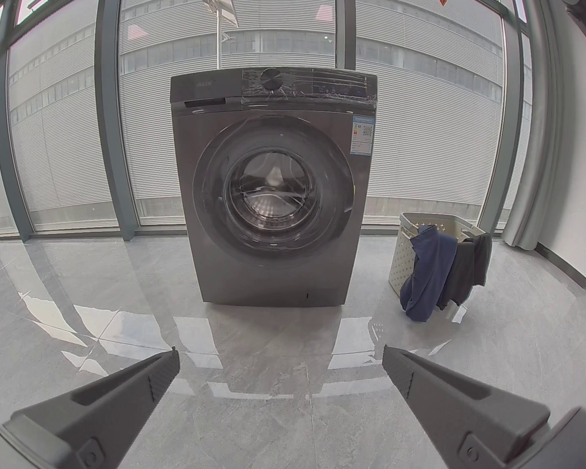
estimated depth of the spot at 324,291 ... 32.3 in
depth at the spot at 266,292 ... 31.9 in
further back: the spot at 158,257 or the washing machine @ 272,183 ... The spot at 158,257
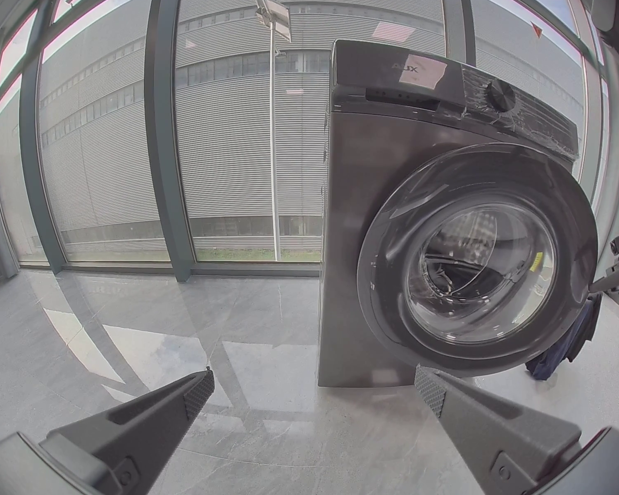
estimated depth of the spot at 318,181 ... 42.3 in
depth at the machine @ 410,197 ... 12.4 in
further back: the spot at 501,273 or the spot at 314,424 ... The spot at 314,424
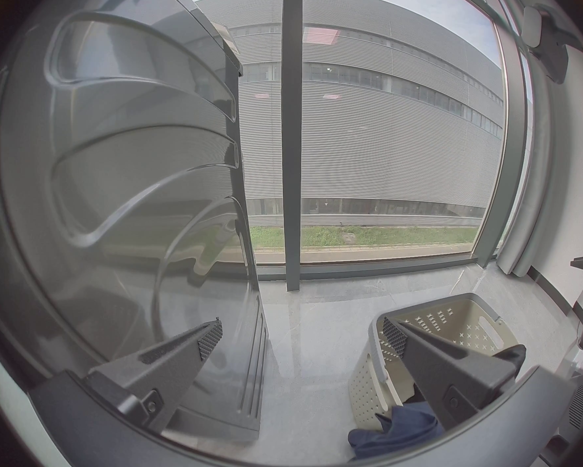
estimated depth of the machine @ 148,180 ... 4.0 in
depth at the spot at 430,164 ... 27.8 in
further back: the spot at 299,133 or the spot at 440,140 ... The spot at 440,140
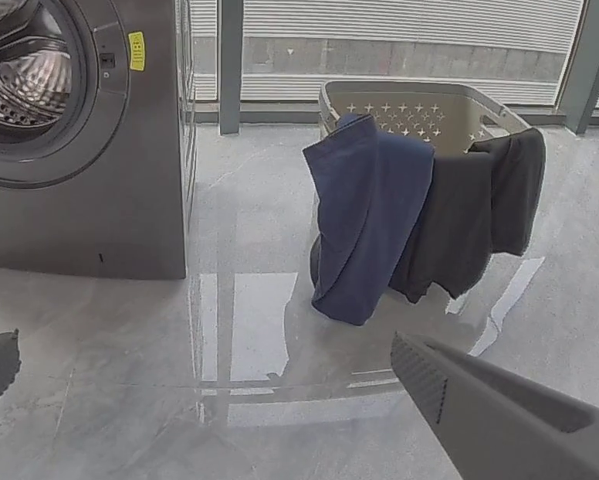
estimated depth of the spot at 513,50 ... 57.1 in
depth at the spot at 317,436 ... 24.7 in
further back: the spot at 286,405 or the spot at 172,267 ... The spot at 172,267
